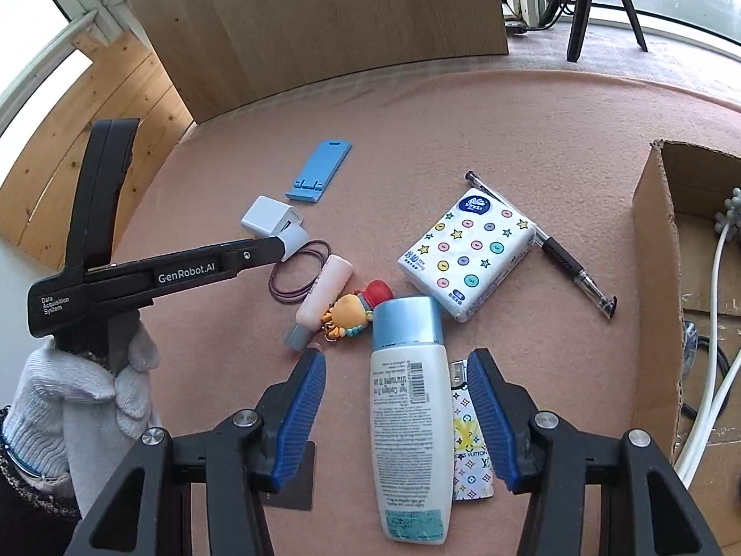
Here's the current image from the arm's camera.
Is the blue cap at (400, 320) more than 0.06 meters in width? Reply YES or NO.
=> NO
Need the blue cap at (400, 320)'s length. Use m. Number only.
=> 0.041
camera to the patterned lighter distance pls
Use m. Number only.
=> 0.148
